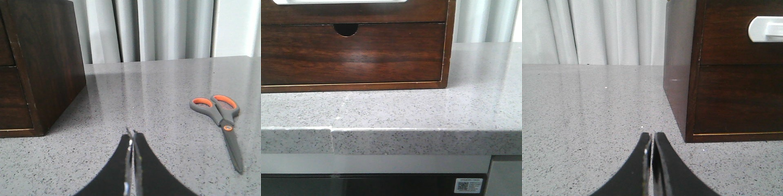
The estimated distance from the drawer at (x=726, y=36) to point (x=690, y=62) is 52 millimetres.
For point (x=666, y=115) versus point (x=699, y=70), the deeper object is point (x=666, y=115).
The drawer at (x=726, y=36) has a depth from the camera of 249 millimetres.
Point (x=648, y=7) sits 692 millimetres from the camera.
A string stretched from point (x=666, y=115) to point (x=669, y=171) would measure 304 millimetres.
